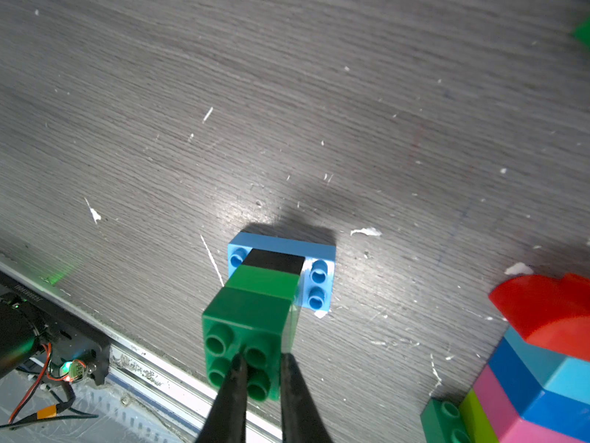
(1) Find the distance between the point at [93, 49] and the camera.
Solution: 5.5in
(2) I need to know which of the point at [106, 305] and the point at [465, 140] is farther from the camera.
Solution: the point at [106, 305]
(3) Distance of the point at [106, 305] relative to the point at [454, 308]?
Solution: 10.8in
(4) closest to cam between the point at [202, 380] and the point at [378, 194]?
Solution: the point at [378, 194]
